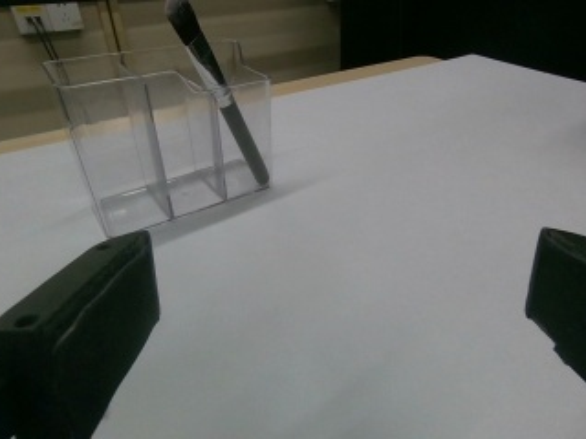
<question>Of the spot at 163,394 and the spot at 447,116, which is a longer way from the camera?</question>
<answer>The spot at 447,116</answer>
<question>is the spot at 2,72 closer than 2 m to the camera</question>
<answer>Yes</answer>
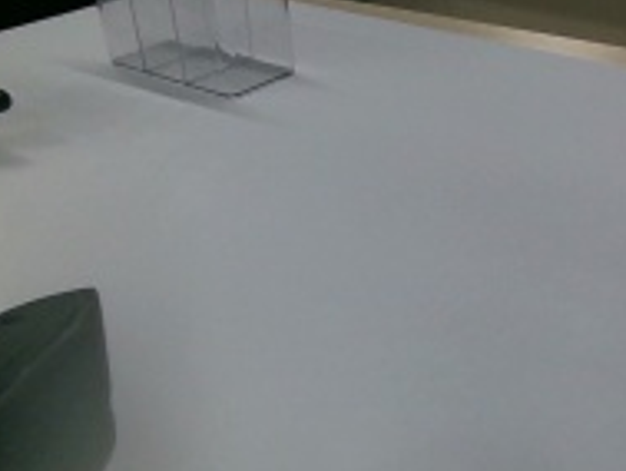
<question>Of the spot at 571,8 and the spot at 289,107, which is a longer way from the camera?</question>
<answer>The spot at 571,8</answer>
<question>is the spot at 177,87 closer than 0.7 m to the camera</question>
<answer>Yes</answer>
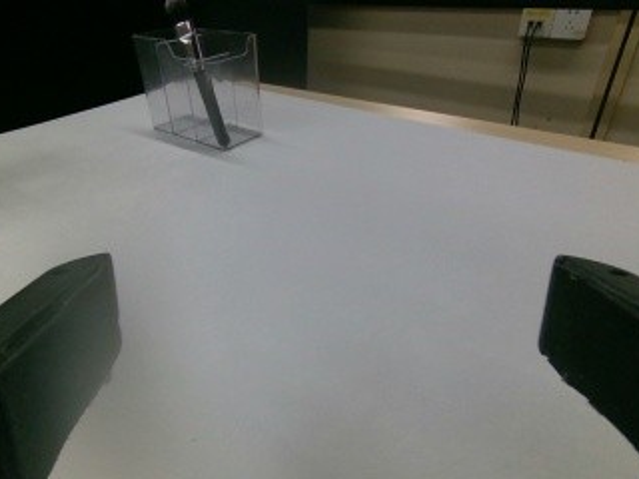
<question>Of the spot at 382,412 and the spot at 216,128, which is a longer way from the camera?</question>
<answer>The spot at 216,128</answer>
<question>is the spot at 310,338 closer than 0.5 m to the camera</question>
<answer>Yes</answer>
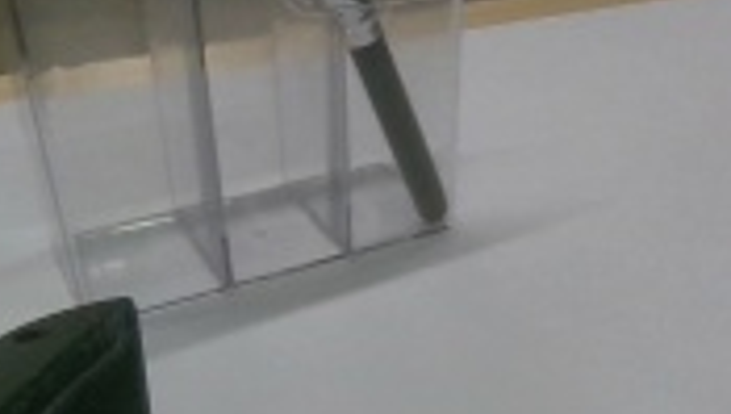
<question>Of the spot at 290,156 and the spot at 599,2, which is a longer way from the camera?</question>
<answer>The spot at 599,2</answer>
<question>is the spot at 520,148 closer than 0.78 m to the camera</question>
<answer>Yes</answer>
